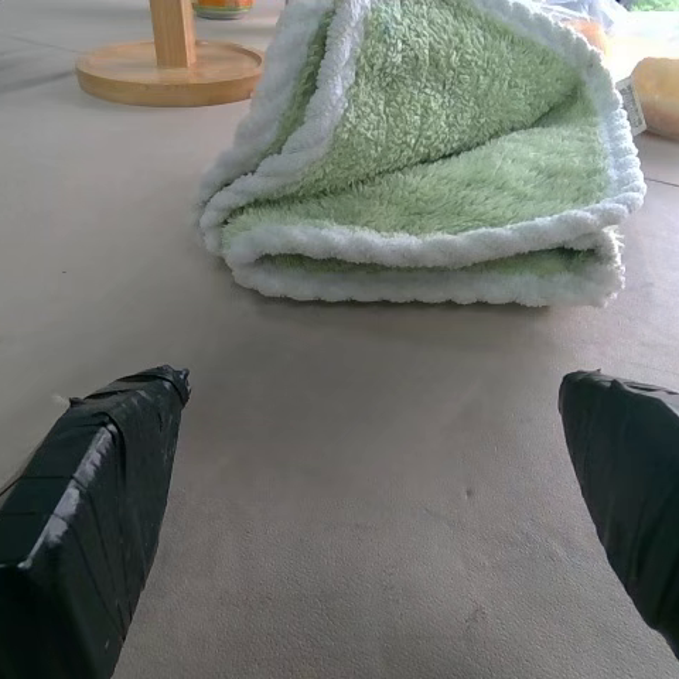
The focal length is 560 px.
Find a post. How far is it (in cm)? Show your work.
Position in the image: (171, 21)
Endpoints: (154, 35), (194, 31)
Apparent span = sqrt((194 - 154)**2 + (35 - 31)**2) = 40 px
Physical span ~ 2.4 cm
Depth = focal length * physical span / apparent span = 560 * 2.4 / 40 = 33.6 cm
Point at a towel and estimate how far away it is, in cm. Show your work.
Position in the image: (432, 149)
Endpoints: (232, 146), (635, 155)
Apparent span = sqrt((635 - 232)**2 + (155 - 146)**2) = 403 px
Physical span ~ 12.4 cm
Depth = focal length * physical span / apparent span = 560 * 12.4 / 403 = 17.2 cm
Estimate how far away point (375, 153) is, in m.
0.167
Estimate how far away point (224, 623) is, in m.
0.095
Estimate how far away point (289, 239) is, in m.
0.163
